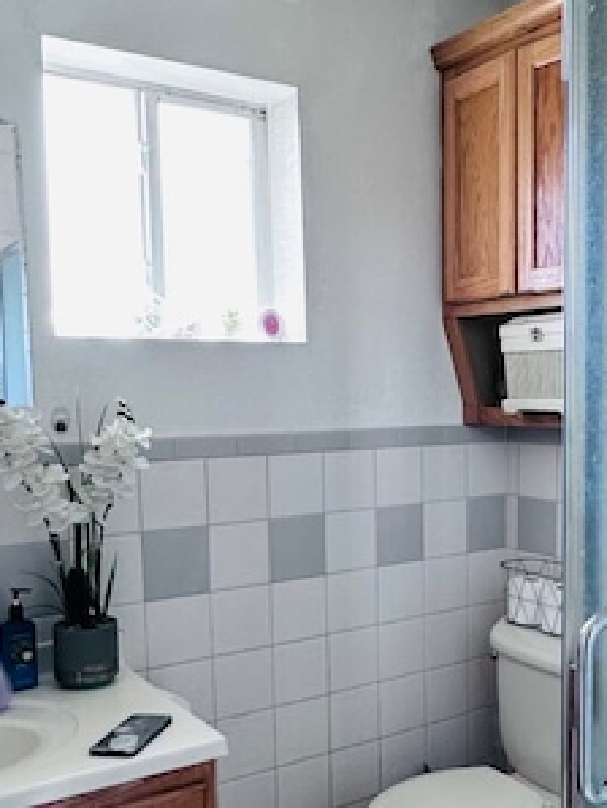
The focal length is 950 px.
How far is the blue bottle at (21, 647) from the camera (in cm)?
176.6
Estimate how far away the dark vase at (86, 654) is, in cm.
175.4
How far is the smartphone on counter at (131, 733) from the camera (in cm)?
152.1
